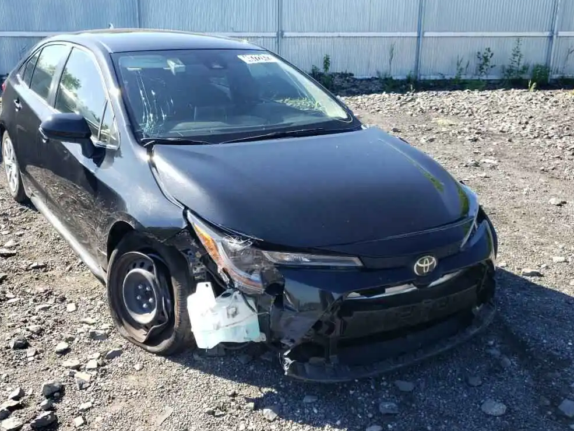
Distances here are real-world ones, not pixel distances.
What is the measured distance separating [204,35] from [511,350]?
328cm

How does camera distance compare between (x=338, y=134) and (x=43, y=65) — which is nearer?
(x=338, y=134)

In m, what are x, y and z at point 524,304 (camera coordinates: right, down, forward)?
(1.53, 0.57, 4.13)

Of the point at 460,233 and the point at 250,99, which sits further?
the point at 250,99

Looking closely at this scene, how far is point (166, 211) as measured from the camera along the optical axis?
10.5 feet

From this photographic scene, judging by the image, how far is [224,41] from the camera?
4.86 metres

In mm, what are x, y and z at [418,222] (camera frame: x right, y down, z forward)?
(667, 36, 3239)

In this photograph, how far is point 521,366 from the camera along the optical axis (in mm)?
3478

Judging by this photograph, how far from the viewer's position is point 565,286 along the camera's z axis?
14.5 ft

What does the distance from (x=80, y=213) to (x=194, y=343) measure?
1240 millimetres

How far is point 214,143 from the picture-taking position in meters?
3.72

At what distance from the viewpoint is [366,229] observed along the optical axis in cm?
312

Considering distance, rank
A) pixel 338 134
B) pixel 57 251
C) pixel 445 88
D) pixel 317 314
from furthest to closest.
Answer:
pixel 445 88, pixel 57 251, pixel 338 134, pixel 317 314

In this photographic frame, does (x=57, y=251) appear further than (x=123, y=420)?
Yes

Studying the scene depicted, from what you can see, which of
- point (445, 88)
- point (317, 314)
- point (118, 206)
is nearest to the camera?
point (317, 314)

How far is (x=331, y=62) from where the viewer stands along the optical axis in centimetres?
1322

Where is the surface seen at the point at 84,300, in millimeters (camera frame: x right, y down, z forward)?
(-1338, 563, 4127)

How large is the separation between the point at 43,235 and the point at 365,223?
3.14m

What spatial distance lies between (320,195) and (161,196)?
32.5 inches

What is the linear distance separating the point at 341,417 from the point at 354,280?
2.24 ft

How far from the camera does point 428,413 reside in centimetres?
309

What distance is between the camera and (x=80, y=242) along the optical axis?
410 cm

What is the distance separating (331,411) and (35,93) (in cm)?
352
